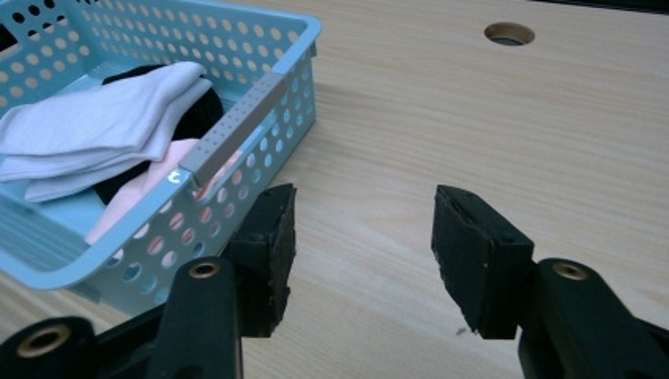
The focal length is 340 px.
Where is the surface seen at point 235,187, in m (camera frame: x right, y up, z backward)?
(-0.060, 0.001, -0.209)

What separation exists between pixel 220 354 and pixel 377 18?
41.7 centimetres

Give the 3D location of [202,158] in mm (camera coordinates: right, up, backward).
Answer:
(-60, 14, -156)

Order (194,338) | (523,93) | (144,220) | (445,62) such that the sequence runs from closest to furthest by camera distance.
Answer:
(194,338) → (144,220) → (523,93) → (445,62)

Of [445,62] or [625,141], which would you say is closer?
[625,141]

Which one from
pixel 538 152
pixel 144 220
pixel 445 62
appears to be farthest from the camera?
pixel 445 62

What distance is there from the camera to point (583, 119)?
0.271 meters

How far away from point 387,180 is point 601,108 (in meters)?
0.192

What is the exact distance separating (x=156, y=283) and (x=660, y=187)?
0.315 meters

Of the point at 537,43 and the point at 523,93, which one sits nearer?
the point at 523,93

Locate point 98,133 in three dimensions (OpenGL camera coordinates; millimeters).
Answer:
(-164, 39, -238)

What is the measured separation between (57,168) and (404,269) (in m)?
0.247

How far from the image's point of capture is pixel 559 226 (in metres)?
0.214

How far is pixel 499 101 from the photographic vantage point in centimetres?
29.0

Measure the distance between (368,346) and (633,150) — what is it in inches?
9.39

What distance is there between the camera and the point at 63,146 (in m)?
0.240

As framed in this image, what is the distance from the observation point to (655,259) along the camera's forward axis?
0.196 metres

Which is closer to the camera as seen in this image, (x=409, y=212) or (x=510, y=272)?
(x=510, y=272)

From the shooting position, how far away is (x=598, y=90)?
0.954ft

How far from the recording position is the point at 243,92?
31.0 cm

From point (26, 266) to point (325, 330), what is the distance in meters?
0.133

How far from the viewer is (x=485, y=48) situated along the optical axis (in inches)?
13.45

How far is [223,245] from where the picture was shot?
0.219 metres
